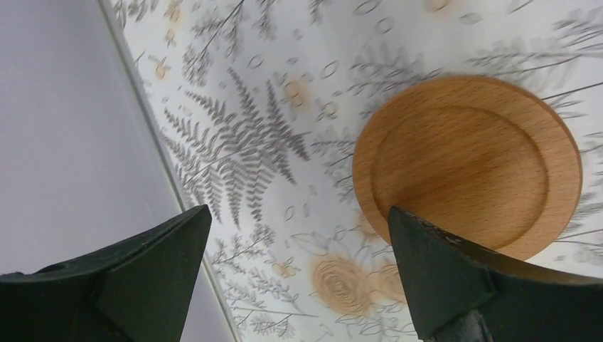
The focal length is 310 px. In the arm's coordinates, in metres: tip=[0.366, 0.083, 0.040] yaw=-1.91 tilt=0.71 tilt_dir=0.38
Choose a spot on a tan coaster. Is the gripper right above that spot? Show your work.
Tan coaster: at (468, 154)
Going straight down, the gripper lands at: (326, 190)
Gap right in the image ~ 0.067 m
Gap up in the image ~ 0.033 m
Image right, in the arm's axes = (cos(yaw), sin(yaw)) = (cos(-1.91), sin(-1.91)) = (-0.333, -0.943)
Image up, in the arm's axes = (-sin(yaw), cos(yaw)) = (0.943, -0.333)
Move = gap right * image right + gap up * image up = 0.067 * (-0.333, -0.943) + 0.033 * (0.943, -0.333) = (0.009, -0.074) m
Target = tip + move = (0.366, 0.083) + (0.009, -0.074) = (0.375, 0.009) m
Distance to move = sqrt(0.009**2 + (-0.074)**2) = 0.075 m
Lined up (within 0.02 m)? 0.075 >= 0.02, so no
